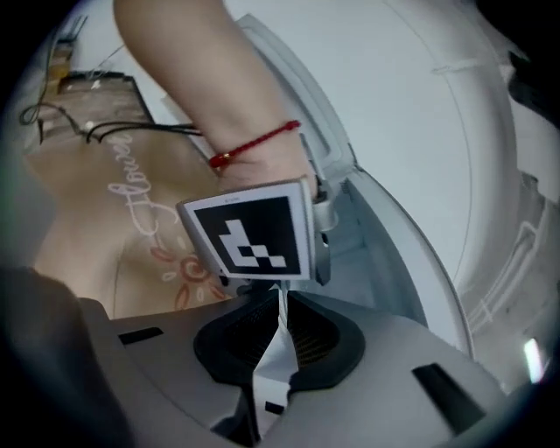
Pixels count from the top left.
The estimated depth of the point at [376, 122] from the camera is 43.6 cm.
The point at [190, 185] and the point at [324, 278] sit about 24.7 cm from each other.
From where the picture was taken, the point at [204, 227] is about 6.1 cm away.
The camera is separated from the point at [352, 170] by 22.3 cm.
